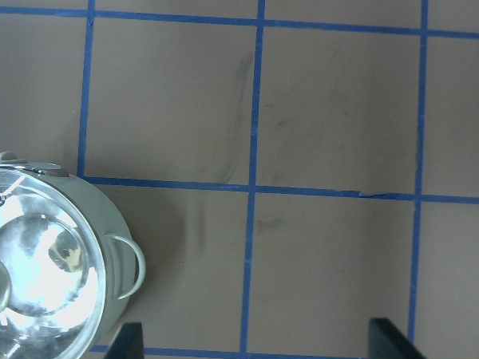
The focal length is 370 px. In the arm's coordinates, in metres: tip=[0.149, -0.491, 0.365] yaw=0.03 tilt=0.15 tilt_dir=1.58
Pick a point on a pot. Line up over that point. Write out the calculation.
Pot: pixel (56, 257)
Going straight down, the gripper lands at: (234, 245)
Offset right in the picture ≈ -0.225 m
Offset up in the picture ≈ -0.004 m
Picture right, in the arm's axes = (cos(yaw), sin(yaw)) = (cos(0.03), sin(0.03)) = (1.000, 0.030)
Picture up, in the arm's axes = (-sin(yaw), cos(yaw)) = (-0.030, 1.000)
Move = offset right × picture right + offset up × picture up = -0.225 × (1.000, 0.030) + (-0.004) × (-0.030, 1.000) = (-0.225, -0.011) m
Target = tip + move = (0.149, -0.491) + (-0.225, -0.011) = (-0.076, -0.502) m
Distance to move = √((-0.225)² + (-0.011)²) = 0.225 m
Already lined up (within 0.02 m)? 0.225 ≥ 0.02, so no
